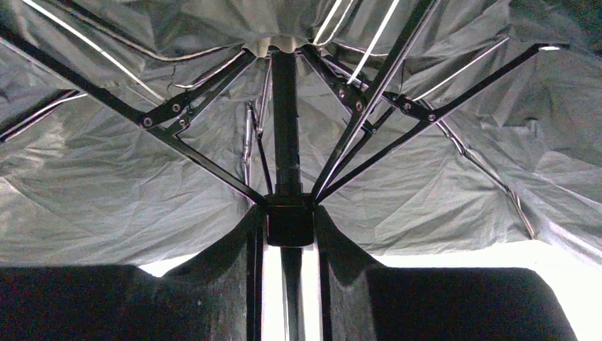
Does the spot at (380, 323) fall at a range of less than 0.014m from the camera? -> No
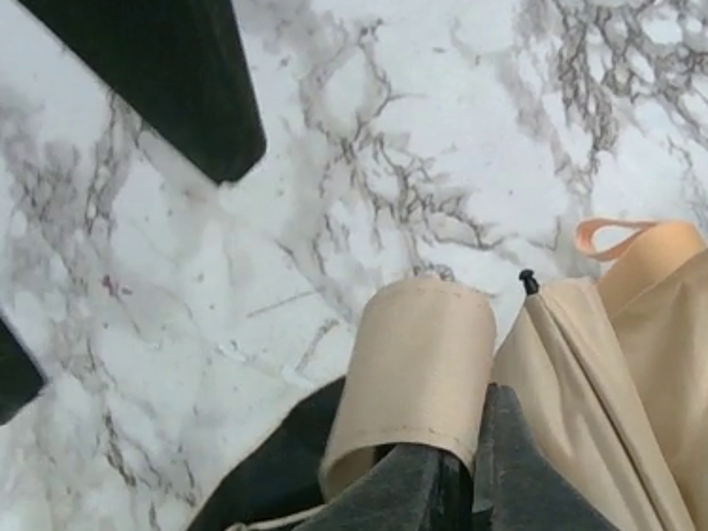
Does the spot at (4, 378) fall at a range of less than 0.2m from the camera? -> Yes
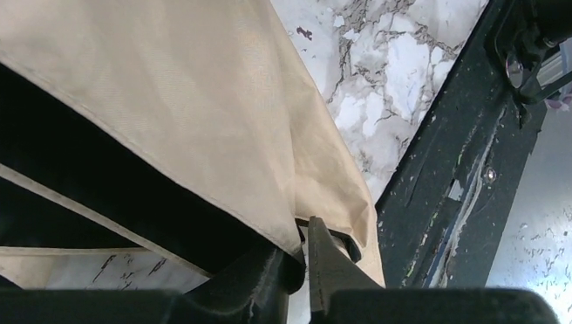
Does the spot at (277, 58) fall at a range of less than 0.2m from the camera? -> Yes
